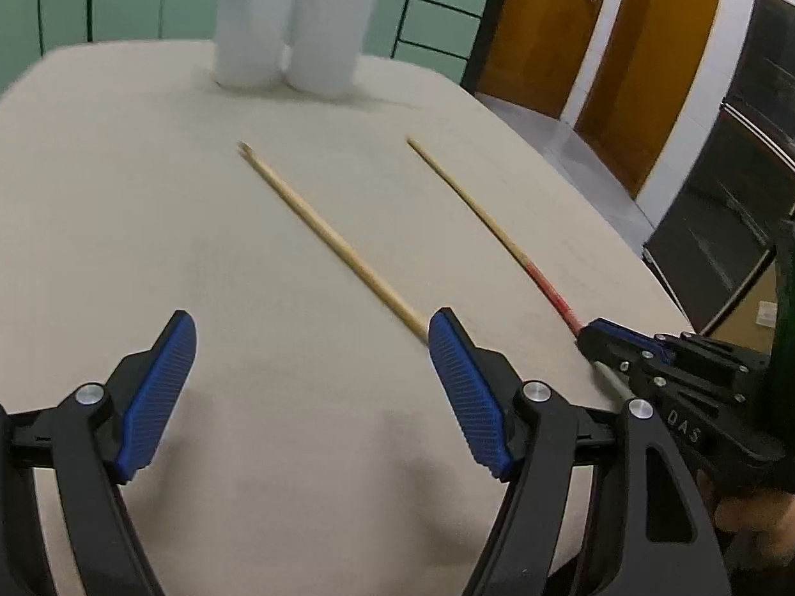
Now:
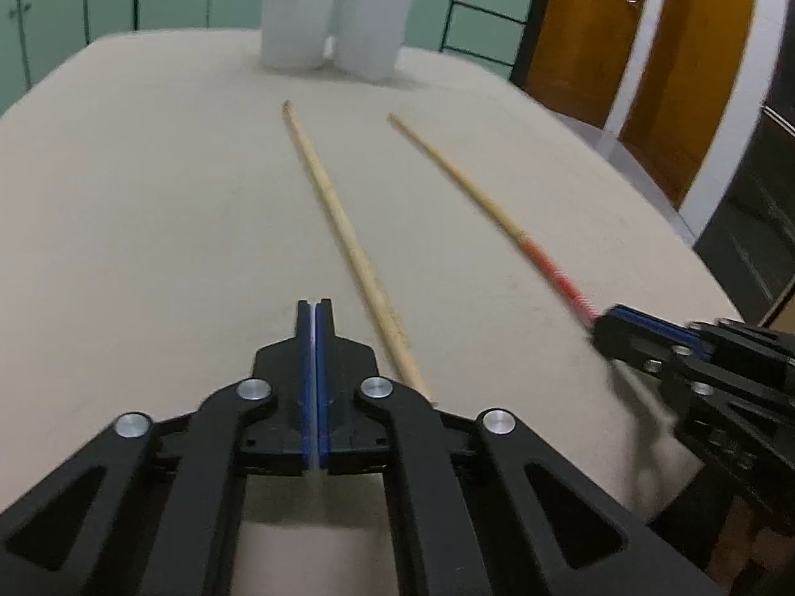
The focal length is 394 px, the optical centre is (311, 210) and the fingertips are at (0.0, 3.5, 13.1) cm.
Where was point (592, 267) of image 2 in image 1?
[570, 281]
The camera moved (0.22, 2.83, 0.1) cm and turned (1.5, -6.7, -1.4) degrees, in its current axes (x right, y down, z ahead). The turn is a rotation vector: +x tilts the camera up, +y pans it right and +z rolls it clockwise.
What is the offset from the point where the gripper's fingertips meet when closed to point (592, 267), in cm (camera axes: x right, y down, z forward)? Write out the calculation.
Same point in image 1: (570, 281)
Lens distortion: too large to triangulate
Estimated depth ≈ 18.6 cm
Right of the camera ≈ 16.5 cm
Down from the camera ≈ 3.3 cm
From the fingertips = (right, down, depth) - fingertips = (16.5, 3.3, 18.6) - (0.0, 3.5, 13.1) = (16.5, -0.2, 5.5) cm
Between the fingers? no
